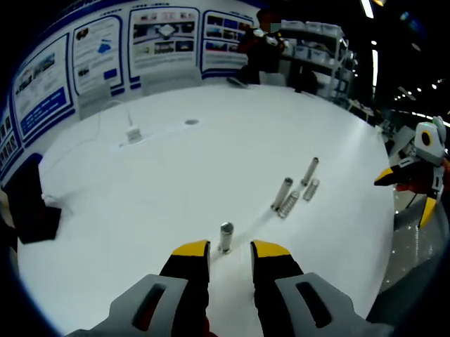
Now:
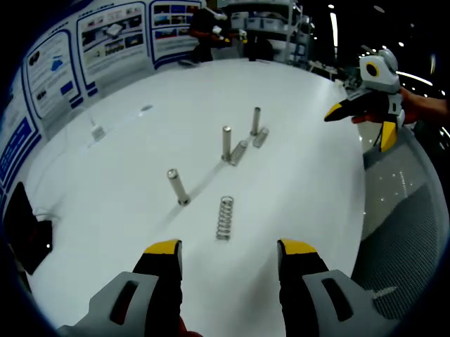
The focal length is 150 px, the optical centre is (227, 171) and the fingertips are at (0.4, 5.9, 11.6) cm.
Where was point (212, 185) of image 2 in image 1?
[257, 237]
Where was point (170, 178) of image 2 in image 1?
[224, 231]
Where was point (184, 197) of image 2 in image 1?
[226, 246]
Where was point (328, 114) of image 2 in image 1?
[378, 178]
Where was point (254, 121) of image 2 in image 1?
[308, 172]
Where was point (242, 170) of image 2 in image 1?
[289, 225]
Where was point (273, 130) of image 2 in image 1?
[322, 182]
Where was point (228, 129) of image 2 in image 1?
[290, 181]
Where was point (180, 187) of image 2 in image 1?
[229, 239]
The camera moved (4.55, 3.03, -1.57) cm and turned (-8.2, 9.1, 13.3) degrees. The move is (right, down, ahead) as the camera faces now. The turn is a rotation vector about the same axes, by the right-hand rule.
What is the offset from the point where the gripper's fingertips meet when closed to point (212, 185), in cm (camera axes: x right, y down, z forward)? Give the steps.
In image 1: (257, 237)
Lens distortion: too large to triangulate
Depth ≈ 20.4 cm
Right of the camera = (x − centre x) × depth / focal length = (212 − 227) × 20.4 / 150 = -2.0 cm
Down from the camera = (y − centre y) × depth / focal length = (185 − 171) × 20.4 / 150 = 1.9 cm
From the fingertips = (right, down, depth) − fingertips = (-2.0, 1.9, 20.4) − (0.4, 5.9, 11.6) = (-2.4, -4.0, 8.8) cm
If I closed now, would that point be between the fingertips? no
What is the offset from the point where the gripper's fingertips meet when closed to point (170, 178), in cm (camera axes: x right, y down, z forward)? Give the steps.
In image 1: (224, 231)
Lens distortion: too large to triangulate
Depth ≈ 14.2 cm
Right of the camera ≈ -5.7 cm
Down from the camera ≈ 0.7 cm
From the fingertips = (right, down, depth) − fingertips = (-5.7, 0.7, 14.2) − (0.4, 5.9, 11.6) = (-6.1, -5.2, 2.6) cm
If I closed now, would that point be between the fingertips? no
